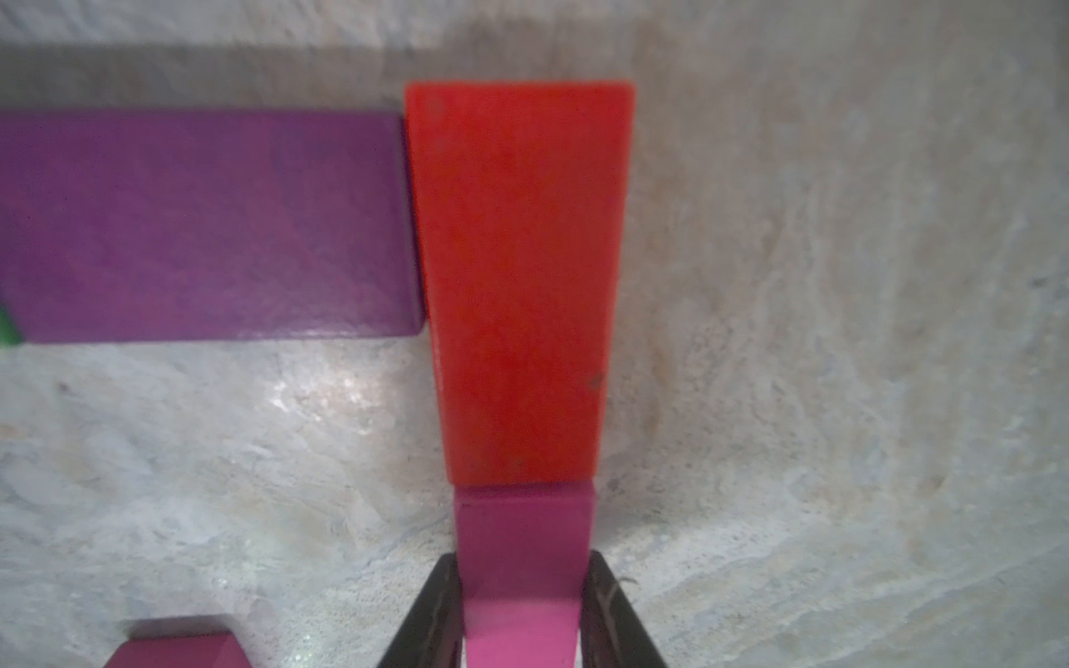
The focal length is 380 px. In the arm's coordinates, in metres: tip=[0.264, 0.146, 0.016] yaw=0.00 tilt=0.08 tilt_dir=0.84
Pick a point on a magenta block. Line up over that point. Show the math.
Magenta block: pixel (523, 520)
Going straight down, the gripper lands at: (522, 564)
Error right in the image ~ -0.001 m
Error up in the image ~ 0.026 m
Image right, in the arm's axes = (cos(yaw), sin(yaw)) = (cos(0.00), sin(0.00)) = (1.000, 0.000)
Image up, in the arm's axes = (-sin(yaw), cos(yaw)) = (0.000, 1.000)
Move = error right * image right + error up * image up = -0.001 * (1.000, 0.000) + 0.026 * (0.000, 1.000) = (-0.001, 0.026) m
Target = tip + move = (0.264, 0.146) + (-0.001, 0.026) = (0.263, 0.172) m
Distance to move = sqrt((-0.001)**2 + 0.026**2) = 0.026 m
Already lined up (within 0.02 m)? 0.026 >= 0.02, so no
